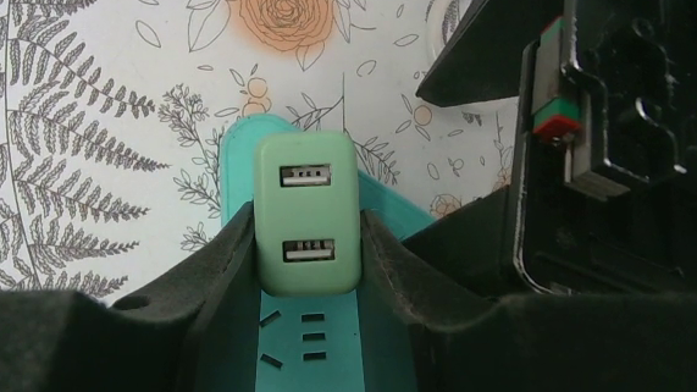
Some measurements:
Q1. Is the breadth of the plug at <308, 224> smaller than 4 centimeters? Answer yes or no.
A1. Yes

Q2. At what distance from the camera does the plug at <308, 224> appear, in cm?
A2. 11.8 centimeters

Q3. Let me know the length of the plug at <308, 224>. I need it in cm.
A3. 4.0 centimeters

